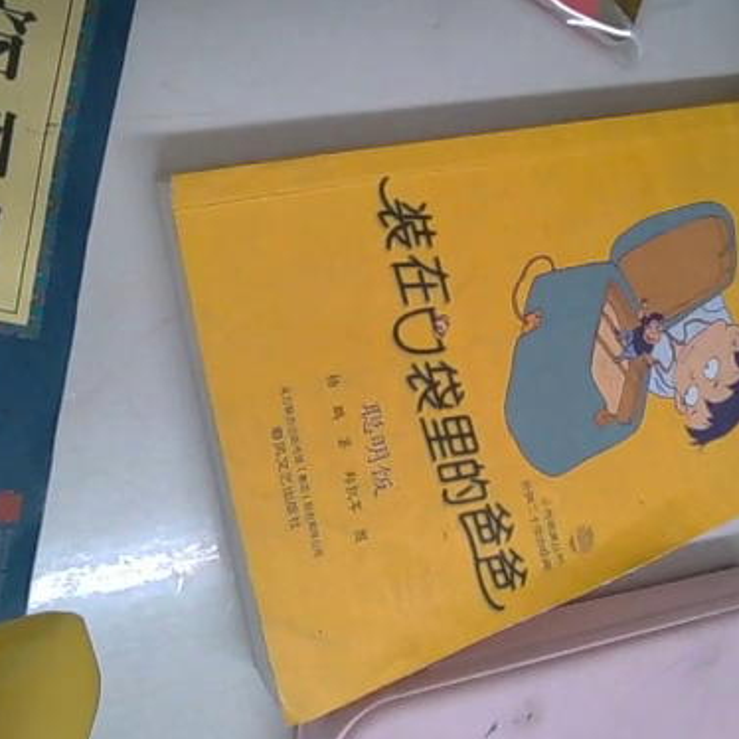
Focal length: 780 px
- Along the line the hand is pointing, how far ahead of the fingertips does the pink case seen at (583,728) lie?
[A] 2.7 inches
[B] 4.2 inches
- B
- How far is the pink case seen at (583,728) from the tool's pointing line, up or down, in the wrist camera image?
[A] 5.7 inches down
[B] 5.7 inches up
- A
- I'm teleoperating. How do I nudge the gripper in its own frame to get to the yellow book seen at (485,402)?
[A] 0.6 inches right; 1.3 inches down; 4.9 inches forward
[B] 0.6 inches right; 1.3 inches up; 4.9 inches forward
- A
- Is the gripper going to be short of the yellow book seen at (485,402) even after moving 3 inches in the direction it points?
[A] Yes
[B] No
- A
